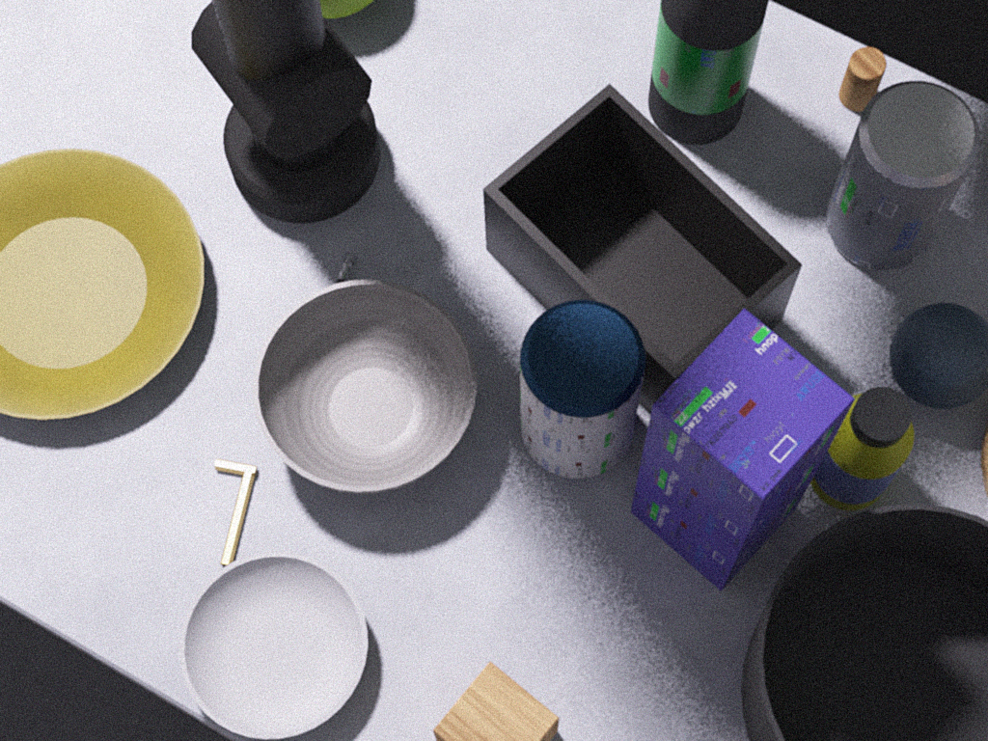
[request] is the can @ [901, 174] closer than 430 millimetres to the camera
a: No
b: Yes
[reply] a
[request] Estimate how far from the lens the ball @ [941, 355] is.
a: 988 millimetres
b: 534 millimetres
[reply] a
[request] Looking at this photo, is the surface at [955, 77] or the surface at [891, 404] farther from where the picture was taken?
a: the surface at [891, 404]
b: the surface at [955, 77]
[reply] b
[request] camera to the bottle @ [865, 451] distance pls
a: 1621 millimetres
b: 542 millimetres
c: 937 millimetres
d: 2805 millimetres
[reply] c
[request] What's the z-distance of the bowl @ [365, 386] from the camera?
a: 587 millimetres
b: 1045 millimetres
[reply] b
[request] Depth estimate for the surface at [825, 589], please.
a: 631 millimetres
b: 1582 millimetres
c: 999 millimetres
d: 398 millimetres
[reply] c
[request] distance from camera to the surface at [459, 724]?
a: 933 millimetres
b: 1583 millimetres
[reply] a
